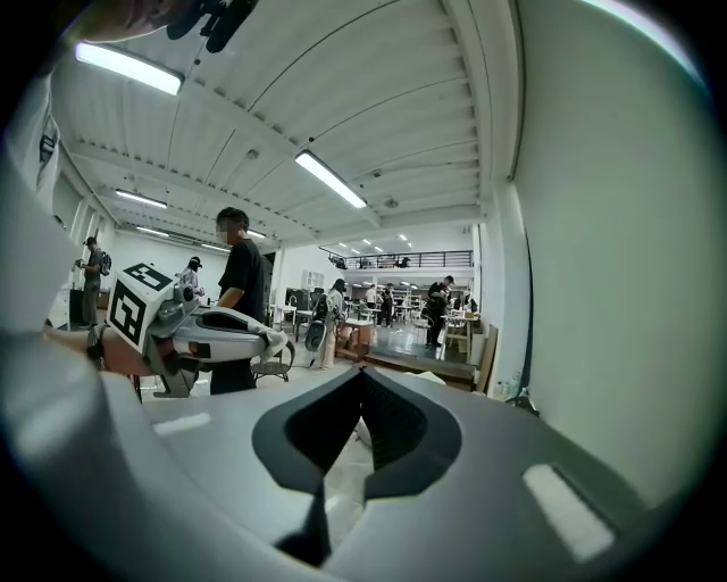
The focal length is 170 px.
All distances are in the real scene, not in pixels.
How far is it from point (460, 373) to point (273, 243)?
19.066 feet

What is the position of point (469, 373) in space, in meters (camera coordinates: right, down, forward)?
(1.655, 1.359, 2.271)

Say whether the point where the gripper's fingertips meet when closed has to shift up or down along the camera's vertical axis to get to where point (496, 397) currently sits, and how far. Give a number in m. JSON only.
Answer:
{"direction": "down", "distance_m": 0.968}

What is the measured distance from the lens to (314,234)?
176.38 inches

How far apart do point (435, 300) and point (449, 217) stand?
1595 millimetres

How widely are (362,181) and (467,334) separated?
2915 millimetres

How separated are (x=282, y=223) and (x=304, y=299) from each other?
226.1 cm

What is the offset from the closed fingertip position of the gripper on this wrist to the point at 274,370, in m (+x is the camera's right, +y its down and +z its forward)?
(-0.996, 0.890, 1.596)

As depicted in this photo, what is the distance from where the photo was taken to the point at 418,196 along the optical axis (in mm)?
2529

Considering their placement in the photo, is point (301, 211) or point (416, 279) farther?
point (416, 279)

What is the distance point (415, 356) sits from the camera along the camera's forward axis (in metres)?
2.961

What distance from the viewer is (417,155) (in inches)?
66.43

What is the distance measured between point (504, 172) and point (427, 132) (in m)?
0.941

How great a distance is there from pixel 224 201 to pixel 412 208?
366.5 centimetres

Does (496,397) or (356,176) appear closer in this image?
(496,397)

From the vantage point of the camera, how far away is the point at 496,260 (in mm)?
1753

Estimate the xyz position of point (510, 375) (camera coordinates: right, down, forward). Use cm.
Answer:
(136.5, 83.0, 120.3)

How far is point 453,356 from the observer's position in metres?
2.868

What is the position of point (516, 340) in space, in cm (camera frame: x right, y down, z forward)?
(140.8, 50.0, 124.3)

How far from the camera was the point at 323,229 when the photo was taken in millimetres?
4337

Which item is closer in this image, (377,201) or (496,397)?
(496,397)

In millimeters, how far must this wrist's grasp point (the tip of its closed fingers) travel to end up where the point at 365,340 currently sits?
3308

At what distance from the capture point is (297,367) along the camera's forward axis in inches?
108.13

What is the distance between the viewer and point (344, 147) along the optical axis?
5.478 ft

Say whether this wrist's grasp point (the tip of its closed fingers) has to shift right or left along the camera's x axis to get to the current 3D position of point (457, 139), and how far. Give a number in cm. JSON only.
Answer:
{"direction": "right", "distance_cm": 99.3}

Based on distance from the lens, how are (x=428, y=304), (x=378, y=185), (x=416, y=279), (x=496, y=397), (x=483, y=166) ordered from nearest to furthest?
(x=496, y=397) < (x=483, y=166) < (x=378, y=185) < (x=428, y=304) < (x=416, y=279)

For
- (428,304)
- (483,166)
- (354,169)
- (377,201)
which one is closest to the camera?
(483,166)
